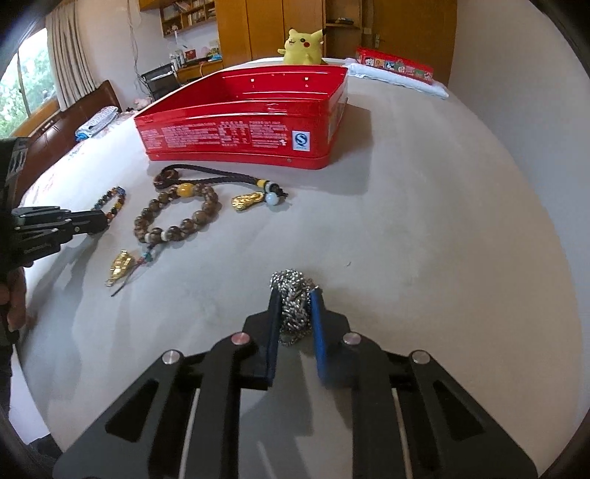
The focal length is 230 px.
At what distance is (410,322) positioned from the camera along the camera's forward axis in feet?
0.369

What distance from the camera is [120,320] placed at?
115 mm

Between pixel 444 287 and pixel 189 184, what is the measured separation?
0.218 metres

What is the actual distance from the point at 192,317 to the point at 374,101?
0.434m

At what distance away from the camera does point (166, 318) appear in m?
0.118

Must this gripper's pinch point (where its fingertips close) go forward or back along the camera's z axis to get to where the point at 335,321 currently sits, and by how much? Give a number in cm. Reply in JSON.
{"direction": "back", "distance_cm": 3.9}

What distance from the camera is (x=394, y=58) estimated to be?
0.475 m

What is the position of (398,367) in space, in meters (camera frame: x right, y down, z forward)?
(0.036, 0.044, 0.065)

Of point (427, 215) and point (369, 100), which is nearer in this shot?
point (427, 215)

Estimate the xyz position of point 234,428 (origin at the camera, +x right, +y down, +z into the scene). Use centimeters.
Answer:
(-1.6, 5.0, 4.4)

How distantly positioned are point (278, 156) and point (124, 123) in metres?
0.561

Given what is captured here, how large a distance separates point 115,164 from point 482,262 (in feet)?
1.552

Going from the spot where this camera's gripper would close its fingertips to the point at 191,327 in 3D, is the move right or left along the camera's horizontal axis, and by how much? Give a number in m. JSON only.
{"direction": "left", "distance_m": 0.062}

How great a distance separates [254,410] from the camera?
88 mm

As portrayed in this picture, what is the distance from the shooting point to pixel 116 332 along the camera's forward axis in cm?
10.9

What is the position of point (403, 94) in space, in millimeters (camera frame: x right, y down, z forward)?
(260, -357, 417)

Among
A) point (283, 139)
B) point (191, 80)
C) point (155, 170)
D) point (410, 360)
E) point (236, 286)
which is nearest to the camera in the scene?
point (410, 360)

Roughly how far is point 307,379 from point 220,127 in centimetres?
21.6

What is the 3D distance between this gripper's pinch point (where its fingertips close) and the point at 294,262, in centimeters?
2.7

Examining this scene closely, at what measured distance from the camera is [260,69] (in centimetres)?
31.4

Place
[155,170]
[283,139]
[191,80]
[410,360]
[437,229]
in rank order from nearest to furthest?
[410,360]
[437,229]
[283,139]
[155,170]
[191,80]

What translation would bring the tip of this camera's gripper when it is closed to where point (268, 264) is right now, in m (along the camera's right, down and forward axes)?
(-0.018, -0.023, 0.012)

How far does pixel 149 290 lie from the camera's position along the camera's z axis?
130 mm

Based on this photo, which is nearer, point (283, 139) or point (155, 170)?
point (283, 139)

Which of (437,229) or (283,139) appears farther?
(283,139)

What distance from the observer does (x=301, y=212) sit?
0.551 ft

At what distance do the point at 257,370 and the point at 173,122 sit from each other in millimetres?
246
